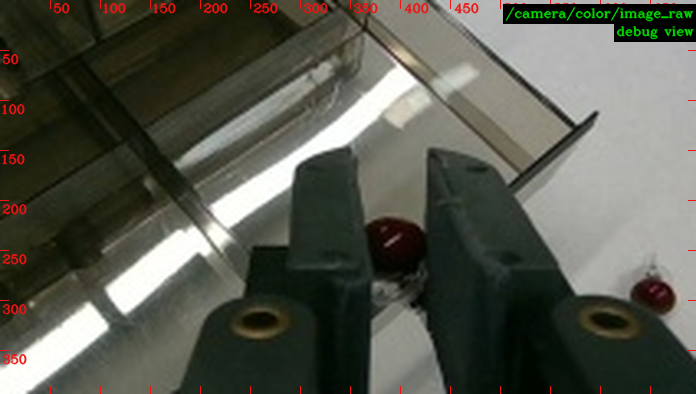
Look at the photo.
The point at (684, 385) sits 6.1cm from the camera.
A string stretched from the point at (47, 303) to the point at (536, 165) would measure 13.1cm.
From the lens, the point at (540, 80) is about 24.4cm away.
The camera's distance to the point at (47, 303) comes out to 19.0cm.
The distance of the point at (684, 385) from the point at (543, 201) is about 16.1cm.
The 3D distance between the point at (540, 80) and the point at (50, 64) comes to 16.3cm.
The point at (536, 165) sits 15.2cm from the camera.
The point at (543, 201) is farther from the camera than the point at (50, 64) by 7.9cm.
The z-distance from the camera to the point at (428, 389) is 18.7cm.
